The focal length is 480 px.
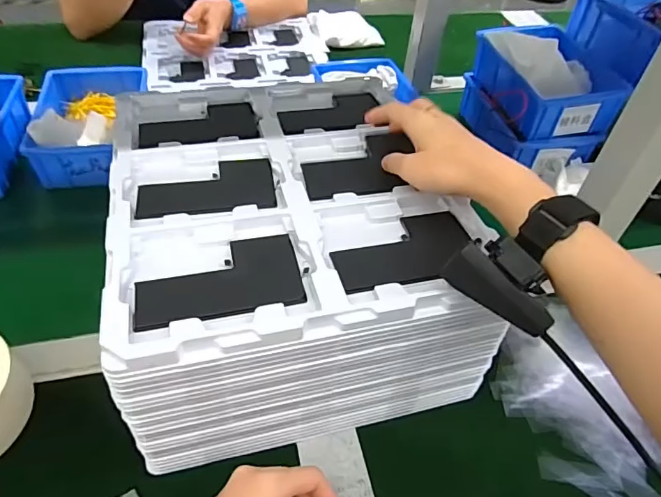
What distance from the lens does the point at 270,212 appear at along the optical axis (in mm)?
368

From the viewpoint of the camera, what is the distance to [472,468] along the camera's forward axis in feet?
1.245

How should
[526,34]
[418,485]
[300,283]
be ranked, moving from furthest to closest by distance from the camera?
[526,34]
[418,485]
[300,283]

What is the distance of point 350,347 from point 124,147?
0.839 ft

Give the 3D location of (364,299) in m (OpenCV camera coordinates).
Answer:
(0.022, 0.033, 0.312)

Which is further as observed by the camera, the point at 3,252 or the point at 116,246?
the point at 3,252

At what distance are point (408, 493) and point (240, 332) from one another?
0.638ft

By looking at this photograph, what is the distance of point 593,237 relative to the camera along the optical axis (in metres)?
0.284

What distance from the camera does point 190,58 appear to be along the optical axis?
82.5cm

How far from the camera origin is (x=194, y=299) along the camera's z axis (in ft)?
1.001

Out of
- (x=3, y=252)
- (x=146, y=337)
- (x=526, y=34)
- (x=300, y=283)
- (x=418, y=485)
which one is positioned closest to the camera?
(x=146, y=337)

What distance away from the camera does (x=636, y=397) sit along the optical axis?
256 mm

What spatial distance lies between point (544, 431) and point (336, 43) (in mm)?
730

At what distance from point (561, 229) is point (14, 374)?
0.425 meters

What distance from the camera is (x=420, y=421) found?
40.6 centimetres

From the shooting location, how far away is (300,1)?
0.955 meters

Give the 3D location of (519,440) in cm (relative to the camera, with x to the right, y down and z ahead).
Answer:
(15.9, 16.1, 40.5)

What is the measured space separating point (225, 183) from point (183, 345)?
0.161 metres

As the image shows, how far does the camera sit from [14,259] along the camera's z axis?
577 millimetres

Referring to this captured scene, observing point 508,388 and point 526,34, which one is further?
point 526,34

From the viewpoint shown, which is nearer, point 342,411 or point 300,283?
point 300,283

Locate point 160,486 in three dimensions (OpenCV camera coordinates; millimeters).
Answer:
(-126, 176, 357)

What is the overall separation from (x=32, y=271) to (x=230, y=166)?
0.344m
